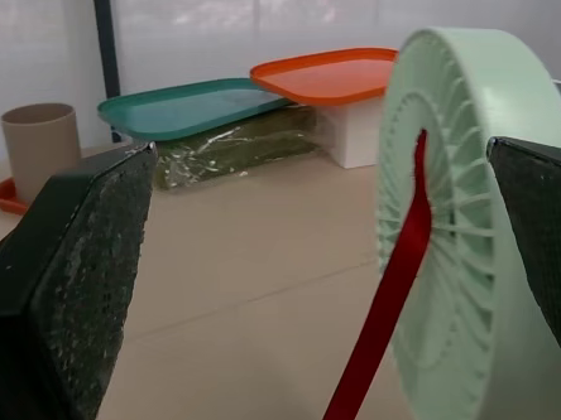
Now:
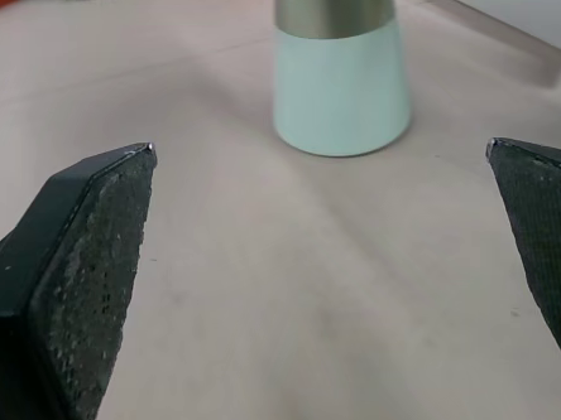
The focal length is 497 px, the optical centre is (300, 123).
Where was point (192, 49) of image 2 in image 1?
[308, 278]
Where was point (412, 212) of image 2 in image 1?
out of view
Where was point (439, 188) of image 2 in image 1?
out of view
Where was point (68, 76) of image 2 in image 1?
[201, 306]
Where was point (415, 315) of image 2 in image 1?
out of view
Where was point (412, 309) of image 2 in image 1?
out of view
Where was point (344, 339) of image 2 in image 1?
out of view
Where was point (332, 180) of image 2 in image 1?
out of view
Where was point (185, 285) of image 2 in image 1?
out of view
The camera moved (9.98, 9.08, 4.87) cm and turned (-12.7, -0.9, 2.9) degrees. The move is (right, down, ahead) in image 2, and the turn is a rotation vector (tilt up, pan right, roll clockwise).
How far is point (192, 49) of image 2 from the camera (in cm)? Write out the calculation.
Match in image 1: (308, 278)
Lens distortion: small
Without the rotation = (308, 278) rotated by (12.7, 0.9, -2.9) degrees = (320, 162)
Shift in x = 320 - 192 = 128 px
Pixels from centre = 320 - 300 = 20 px
Depth = (focal length * move right - pixels from centre * move ahead) / shift = (497 * 9.98 - 20 * 4.87) / 128 = (4960.06 - 97.4) / 128 = 4862.66 / 128 = 38.0 cm
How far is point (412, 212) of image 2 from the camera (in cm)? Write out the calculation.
Match in image 1: out of view, so can't triangulate
Depth by eye ~ 21.5 cm
